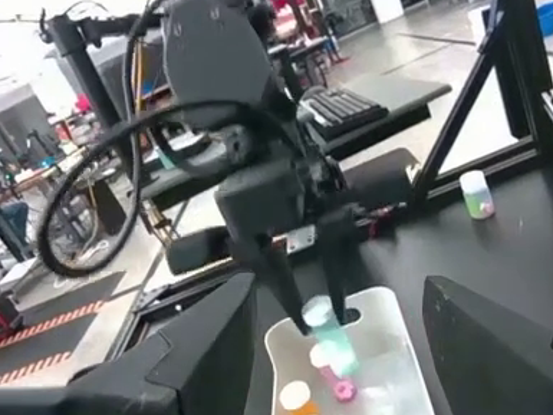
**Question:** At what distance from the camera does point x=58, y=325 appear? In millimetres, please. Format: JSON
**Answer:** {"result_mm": 3158}

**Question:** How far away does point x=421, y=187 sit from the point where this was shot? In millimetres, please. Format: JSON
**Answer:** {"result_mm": 717}

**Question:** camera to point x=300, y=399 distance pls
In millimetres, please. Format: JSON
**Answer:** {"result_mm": 401}

